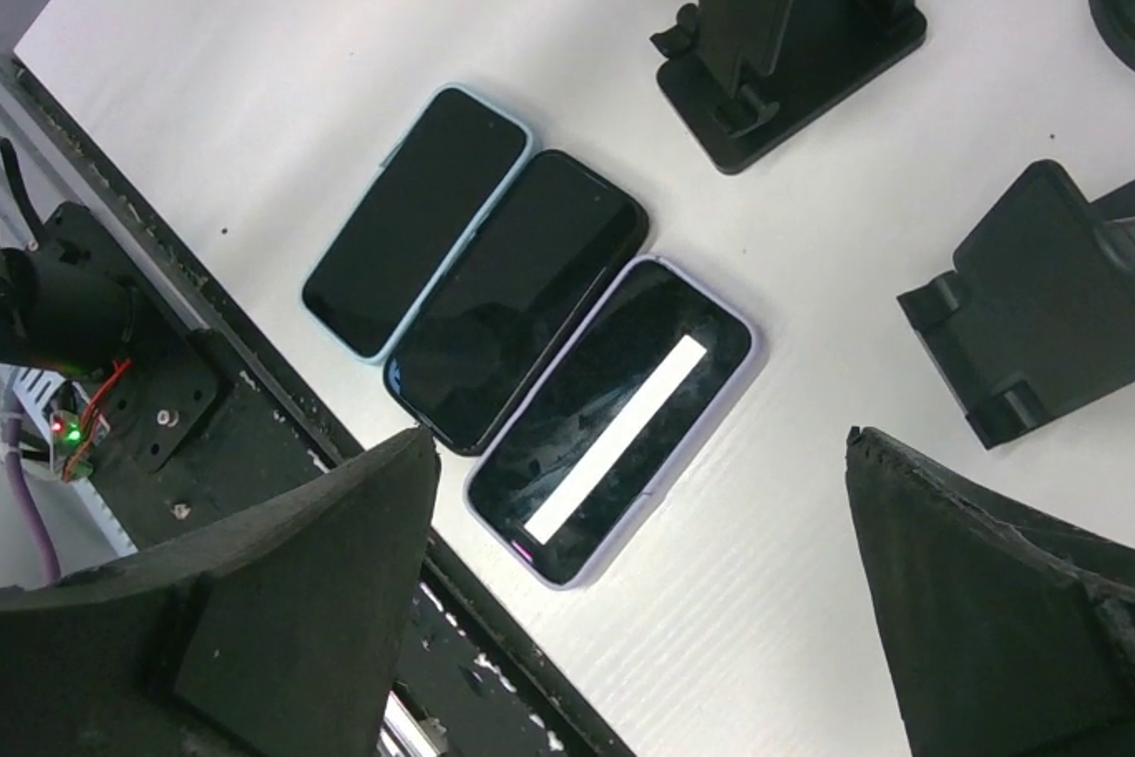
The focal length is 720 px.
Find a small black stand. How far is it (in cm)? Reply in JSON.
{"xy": [1092, 291], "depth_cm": 20.9}
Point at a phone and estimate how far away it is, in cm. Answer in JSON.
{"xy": [560, 238], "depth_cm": 35.3}
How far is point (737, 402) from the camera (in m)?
0.322
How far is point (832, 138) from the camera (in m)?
0.332
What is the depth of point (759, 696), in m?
0.297
